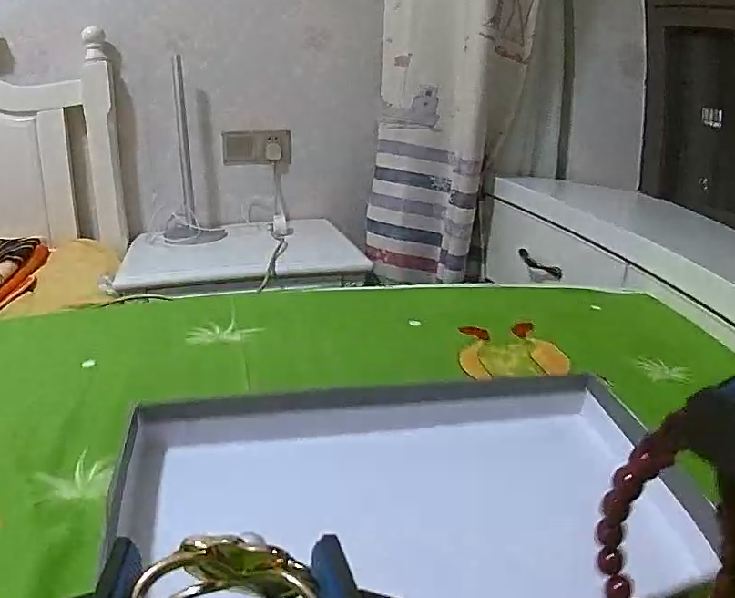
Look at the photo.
What's the z-distance of the spot at pixel (319,423) from the camera? Roughly is fine. -> ~32 centimetres
Judging from the image, how far is the spot at pixel (491,305) from the spot at pixel (84,281)? Roughly is fine. -> ~88 centimetres
The spot at pixel (84,281) or the spot at pixel (491,305): which one is farther away from the camera? -> the spot at pixel (84,281)
Give the range difference of the spot at pixel (372,268) relative to the spot at pixel (517,429). Roughly is fine. -> ~84 centimetres
